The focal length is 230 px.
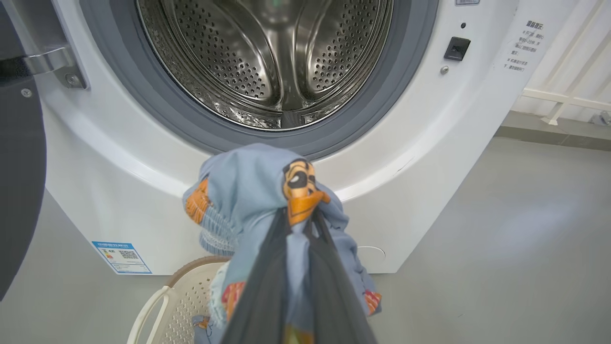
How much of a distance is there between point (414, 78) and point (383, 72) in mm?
35

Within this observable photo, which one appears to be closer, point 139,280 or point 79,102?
point 79,102

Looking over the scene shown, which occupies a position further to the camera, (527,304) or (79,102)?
(527,304)

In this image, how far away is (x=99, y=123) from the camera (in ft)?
0.819

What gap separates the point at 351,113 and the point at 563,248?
793mm

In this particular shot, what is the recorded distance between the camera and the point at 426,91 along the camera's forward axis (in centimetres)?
26.0

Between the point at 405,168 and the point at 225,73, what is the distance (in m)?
0.466

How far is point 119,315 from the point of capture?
40.0 centimetres

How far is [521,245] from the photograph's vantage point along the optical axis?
605mm

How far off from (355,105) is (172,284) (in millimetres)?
350

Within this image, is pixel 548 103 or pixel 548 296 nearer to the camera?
pixel 548 296

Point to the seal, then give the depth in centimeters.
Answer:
(158,100), 24.3 centimeters

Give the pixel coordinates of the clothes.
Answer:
(248, 181)

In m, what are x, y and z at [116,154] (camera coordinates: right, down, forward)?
(-0.220, -0.014, 0.266)

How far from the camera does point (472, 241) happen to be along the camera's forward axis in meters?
0.598

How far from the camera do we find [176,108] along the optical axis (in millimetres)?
260

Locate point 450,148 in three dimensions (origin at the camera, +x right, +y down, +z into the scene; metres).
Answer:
(0.183, -0.022, 0.291)

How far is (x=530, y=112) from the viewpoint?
1.287m

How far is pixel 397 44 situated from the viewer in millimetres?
235
